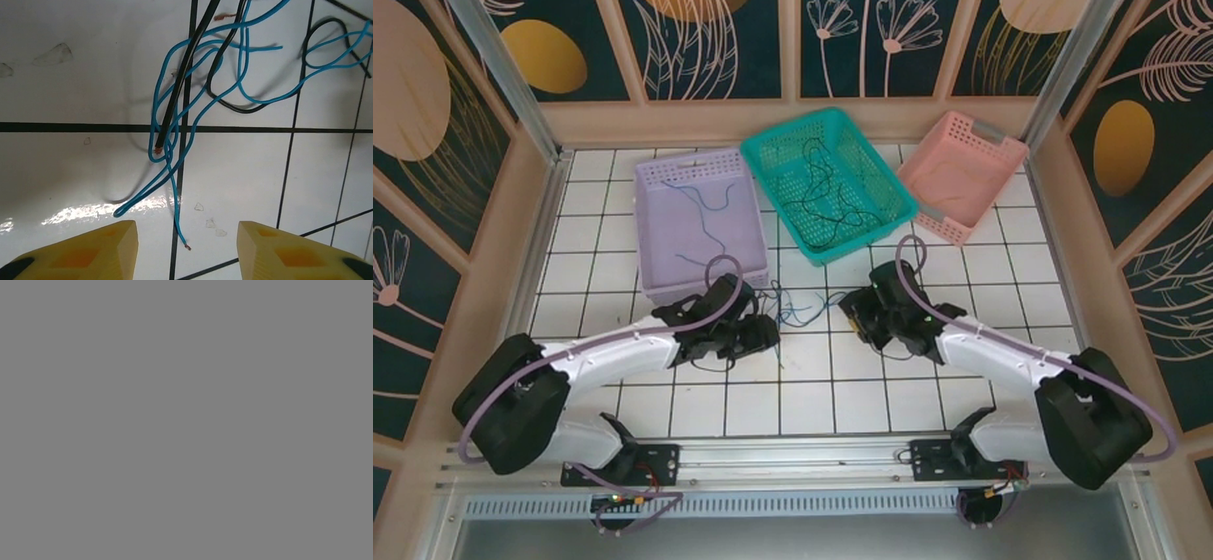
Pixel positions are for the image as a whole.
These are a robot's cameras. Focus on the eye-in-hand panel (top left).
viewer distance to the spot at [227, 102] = 151 mm
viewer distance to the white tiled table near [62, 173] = 108 mm
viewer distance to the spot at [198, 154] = 146 mm
